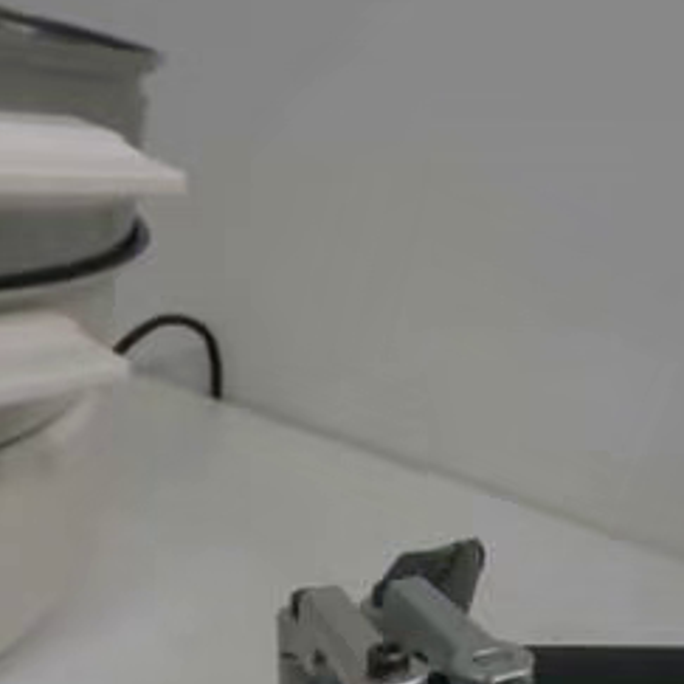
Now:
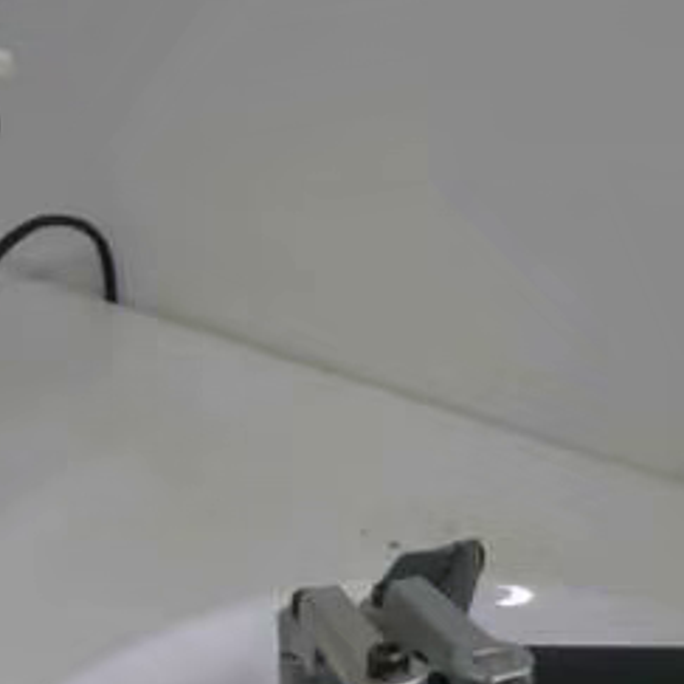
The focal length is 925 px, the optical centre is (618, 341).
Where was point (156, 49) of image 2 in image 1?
[275, 160]
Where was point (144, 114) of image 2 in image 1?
[260, 220]
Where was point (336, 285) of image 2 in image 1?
[435, 388]
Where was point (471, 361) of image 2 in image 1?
[567, 467]
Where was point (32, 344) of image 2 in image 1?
[143, 441]
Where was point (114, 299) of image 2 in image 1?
[218, 396]
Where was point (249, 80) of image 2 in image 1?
[362, 189]
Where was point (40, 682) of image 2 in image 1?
out of view
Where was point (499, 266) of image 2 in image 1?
[599, 372]
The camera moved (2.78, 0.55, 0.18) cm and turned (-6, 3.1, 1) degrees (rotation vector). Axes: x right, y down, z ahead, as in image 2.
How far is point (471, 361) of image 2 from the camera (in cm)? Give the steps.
Match in image 1: (567, 467)
Lens distortion: small
With the camera's turn undone = (567, 467) rotated by (6, -3.1, -1) degrees = (519, 371)
Shift in x = 519 - 471 = 48 px
Pixels from centre = 519 - 618 = -99 px
Depth = (focal length × move right - pixels from centre × move ahead) / shift = (925 × 2.78 - (-99) × 0.18) / 48 = (2571.5 - (-17.82)) / 48 = 2589.32 / 48 = 53.9 cm
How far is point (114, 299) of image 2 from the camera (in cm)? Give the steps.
Match in image 1: (218, 396)
Lens distortion: small
With the camera's turn undone = (218, 396) rotated by (6, -3.1, -1) degrees = (158, 307)
Shift in x = 158 - 114 = 44 px
Pixels from centre = 158 - 618 = -460 px
Depth = (focal length × move right - pixels from centre × move ahead) / shift = (925 × 2.78 - (-460) × 0.18) / 44 = (2571.5 - (-82.8)) / 44 = 2654.3 / 44 = 60.3 cm
